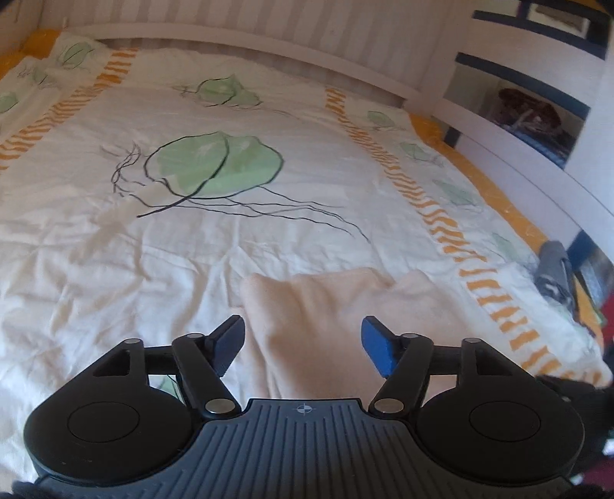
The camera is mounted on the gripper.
**Question:** Between the bed at (x=114, y=250) and the spot at (x=520, y=86), how much farther out is the latter? In centimeters, please.
**Answer:** Around 47.7 centimetres.

**Question:** The white headboard at (x=230, y=34) is how far from the camera? In centimeters, please.
**Answer:** Around 83.8 centimetres.

**Question:** Which is nearer to us in this shot, the spot at (x=153, y=272) or the spot at (x=351, y=109)?
**Answer:** The spot at (x=153, y=272).

**Question:** I want to know how far the spot at (x=254, y=343) is from the camera. In centimeters, please.
**Answer:** Around 21.0 centimetres.

